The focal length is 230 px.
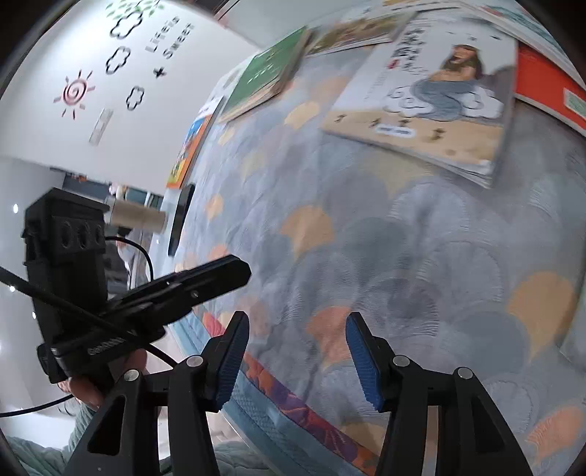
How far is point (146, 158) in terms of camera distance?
1084 millimetres

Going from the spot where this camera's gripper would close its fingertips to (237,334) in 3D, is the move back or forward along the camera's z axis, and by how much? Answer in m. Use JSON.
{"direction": "back", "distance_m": 0.031}

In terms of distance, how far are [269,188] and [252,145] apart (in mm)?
85

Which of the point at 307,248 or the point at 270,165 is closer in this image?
the point at 307,248

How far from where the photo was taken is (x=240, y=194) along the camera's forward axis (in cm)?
23.5

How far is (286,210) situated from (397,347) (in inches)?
5.03

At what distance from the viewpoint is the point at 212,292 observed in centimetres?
14.2

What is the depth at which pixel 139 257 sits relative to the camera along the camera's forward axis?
1339mm

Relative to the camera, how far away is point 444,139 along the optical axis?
0.303 feet

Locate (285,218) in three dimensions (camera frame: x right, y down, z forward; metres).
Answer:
(-0.007, -0.031, 0.177)

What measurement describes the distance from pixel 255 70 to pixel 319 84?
22.5cm

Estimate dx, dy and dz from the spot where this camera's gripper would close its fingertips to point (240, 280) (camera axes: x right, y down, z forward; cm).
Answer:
(-3.7, -2.1, 2.1)

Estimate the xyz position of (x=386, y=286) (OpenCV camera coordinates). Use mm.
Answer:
(49, 15, 113)

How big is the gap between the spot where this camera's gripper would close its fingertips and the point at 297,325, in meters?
0.022

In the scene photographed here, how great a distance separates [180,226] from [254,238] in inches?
10.47

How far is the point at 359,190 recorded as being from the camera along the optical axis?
0.135 metres

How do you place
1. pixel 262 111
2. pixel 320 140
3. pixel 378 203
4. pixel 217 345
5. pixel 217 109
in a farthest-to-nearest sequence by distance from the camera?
pixel 217 109 → pixel 262 111 → pixel 320 140 → pixel 378 203 → pixel 217 345

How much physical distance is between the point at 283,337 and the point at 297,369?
0.026 m

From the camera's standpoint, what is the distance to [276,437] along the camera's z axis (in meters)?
0.140

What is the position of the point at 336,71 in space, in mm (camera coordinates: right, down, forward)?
(42, -187, 170)

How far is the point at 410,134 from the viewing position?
10.9 centimetres

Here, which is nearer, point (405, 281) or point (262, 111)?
point (405, 281)

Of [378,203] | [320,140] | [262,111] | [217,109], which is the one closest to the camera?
[378,203]

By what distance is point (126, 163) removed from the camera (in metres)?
1.015

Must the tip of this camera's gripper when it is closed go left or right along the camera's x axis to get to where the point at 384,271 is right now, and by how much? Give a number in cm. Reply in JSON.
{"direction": "right", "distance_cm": 4.7}
